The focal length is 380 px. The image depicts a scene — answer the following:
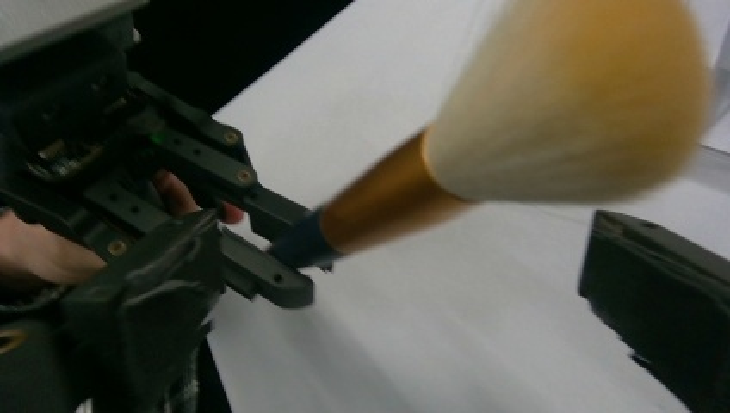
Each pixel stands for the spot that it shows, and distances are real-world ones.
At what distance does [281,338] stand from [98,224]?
0.143 meters

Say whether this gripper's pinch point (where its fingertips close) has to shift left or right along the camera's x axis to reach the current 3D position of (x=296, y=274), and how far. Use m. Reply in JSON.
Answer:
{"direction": "left", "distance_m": 0.032}

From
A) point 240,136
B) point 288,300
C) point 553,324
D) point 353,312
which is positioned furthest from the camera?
point 353,312

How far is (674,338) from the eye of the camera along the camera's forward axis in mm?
66

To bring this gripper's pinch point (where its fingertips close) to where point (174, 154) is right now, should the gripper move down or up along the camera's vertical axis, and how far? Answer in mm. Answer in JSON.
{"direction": "up", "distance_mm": 28}

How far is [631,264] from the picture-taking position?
74 mm

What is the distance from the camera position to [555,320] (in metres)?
0.185

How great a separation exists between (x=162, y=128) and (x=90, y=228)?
5.0 cm

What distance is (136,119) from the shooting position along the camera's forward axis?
0.158m

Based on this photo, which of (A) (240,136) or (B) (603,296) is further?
(A) (240,136)

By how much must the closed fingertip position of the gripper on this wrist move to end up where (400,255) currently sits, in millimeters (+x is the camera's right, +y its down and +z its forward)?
(15, 26, 132)

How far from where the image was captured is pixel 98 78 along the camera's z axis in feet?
0.479

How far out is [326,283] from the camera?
256mm

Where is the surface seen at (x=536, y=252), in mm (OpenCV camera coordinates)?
(96, 26, 208)

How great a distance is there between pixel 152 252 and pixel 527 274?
18.8 cm

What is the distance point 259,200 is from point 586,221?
17.5 cm

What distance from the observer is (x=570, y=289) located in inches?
7.48

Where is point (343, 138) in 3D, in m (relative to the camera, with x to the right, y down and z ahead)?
(-0.019, -0.061, 0.337)

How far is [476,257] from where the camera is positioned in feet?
0.725

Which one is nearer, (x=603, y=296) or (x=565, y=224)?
(x=603, y=296)

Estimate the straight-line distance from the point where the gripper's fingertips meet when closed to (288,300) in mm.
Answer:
50

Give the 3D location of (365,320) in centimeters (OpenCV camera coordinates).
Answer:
(0.1, 7.0, 22.8)

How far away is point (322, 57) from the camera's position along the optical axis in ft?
1.434

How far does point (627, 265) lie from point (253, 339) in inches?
9.23

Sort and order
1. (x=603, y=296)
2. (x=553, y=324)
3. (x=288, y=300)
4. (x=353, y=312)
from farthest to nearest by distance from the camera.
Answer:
(x=353, y=312) → (x=553, y=324) → (x=288, y=300) → (x=603, y=296)

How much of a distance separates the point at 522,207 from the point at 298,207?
0.145 m

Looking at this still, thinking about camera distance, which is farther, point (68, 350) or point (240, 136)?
point (240, 136)
